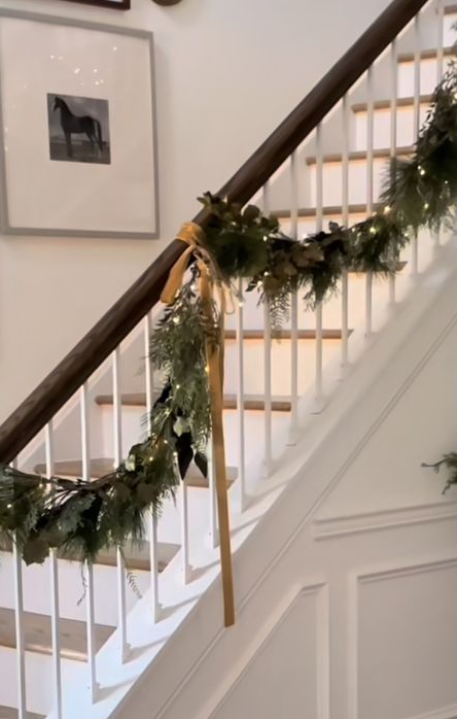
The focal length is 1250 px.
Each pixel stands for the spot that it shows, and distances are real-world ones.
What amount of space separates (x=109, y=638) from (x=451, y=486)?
3.91 ft

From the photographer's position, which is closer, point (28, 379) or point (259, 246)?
point (259, 246)

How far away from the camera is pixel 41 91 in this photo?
157 inches

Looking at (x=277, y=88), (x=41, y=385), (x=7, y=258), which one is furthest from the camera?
(x=277, y=88)

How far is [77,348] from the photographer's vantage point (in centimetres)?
280

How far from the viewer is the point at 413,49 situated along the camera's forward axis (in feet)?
17.0

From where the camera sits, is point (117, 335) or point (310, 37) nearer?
point (117, 335)

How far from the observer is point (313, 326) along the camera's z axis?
391cm

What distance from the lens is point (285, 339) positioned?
365cm

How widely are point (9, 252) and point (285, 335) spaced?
0.99 meters

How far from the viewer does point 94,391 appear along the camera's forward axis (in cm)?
421

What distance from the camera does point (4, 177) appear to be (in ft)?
12.8

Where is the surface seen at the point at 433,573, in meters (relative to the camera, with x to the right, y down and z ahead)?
(0.60, 0.63, 3.68)

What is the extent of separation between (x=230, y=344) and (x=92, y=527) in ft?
4.62

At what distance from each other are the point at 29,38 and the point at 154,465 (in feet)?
5.81

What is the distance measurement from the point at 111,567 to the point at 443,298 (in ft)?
4.00

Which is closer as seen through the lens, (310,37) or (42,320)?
(42,320)

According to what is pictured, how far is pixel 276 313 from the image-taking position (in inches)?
123

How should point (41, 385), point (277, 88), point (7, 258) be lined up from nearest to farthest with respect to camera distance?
point (41, 385)
point (7, 258)
point (277, 88)

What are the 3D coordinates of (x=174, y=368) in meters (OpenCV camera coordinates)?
(-0.12, 0.02, 2.83)

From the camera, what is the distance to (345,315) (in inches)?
133

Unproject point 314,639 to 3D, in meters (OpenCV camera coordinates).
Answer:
(0.23, 0.74, 3.33)

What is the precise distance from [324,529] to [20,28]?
1.85m
